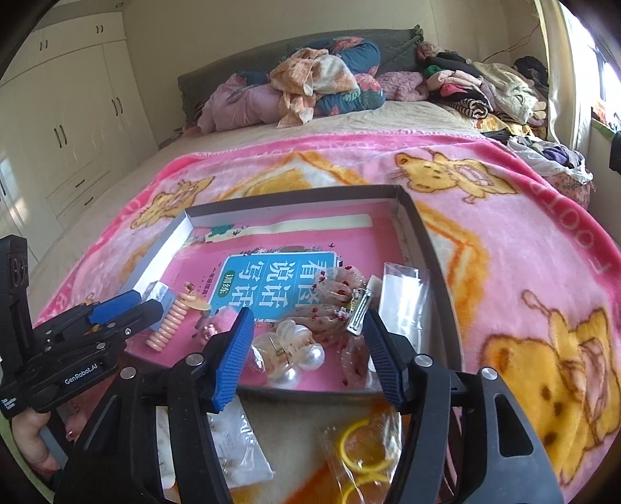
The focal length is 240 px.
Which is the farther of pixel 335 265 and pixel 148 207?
pixel 148 207

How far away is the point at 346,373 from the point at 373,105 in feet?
3.72

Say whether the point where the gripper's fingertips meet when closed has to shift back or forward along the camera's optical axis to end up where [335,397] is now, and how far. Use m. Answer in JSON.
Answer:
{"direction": "back", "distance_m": 0.018}

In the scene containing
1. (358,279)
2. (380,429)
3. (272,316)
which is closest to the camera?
(380,429)

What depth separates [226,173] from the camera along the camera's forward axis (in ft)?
1.61

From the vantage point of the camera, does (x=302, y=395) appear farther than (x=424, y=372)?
Yes

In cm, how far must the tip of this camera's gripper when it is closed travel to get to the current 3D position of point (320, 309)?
3.4

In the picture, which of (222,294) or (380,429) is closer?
(380,429)

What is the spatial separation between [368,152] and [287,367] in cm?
44.8

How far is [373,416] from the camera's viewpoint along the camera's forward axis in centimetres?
11.9

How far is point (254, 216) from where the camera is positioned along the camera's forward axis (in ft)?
1.02

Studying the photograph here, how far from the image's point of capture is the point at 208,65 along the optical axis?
1519mm

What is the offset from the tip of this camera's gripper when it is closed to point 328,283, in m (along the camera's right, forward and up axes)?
(0.014, 0.047, 0.015)

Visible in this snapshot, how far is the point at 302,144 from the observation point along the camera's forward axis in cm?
54.6

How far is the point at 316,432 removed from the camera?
120mm

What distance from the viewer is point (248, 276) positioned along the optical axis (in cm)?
23.3

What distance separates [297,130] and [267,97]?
0.39 m

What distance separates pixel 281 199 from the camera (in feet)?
0.97

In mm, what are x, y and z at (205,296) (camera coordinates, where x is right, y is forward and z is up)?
(-105, 224, -43)

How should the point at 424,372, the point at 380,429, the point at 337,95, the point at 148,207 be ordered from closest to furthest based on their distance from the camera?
the point at 424,372
the point at 380,429
the point at 148,207
the point at 337,95

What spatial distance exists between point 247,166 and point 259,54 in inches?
67.80

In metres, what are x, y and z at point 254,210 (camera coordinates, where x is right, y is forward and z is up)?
(-0.072, 0.307, 0.058)

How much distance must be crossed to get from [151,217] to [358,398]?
1.664 ft

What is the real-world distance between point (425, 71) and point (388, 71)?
30.9 centimetres

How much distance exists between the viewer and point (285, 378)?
12.7cm

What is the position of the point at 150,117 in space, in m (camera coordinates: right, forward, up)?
(-1.862, 2.009, 1.620)

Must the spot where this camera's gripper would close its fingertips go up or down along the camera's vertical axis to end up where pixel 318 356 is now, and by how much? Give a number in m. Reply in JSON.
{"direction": "down", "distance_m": 0.026}
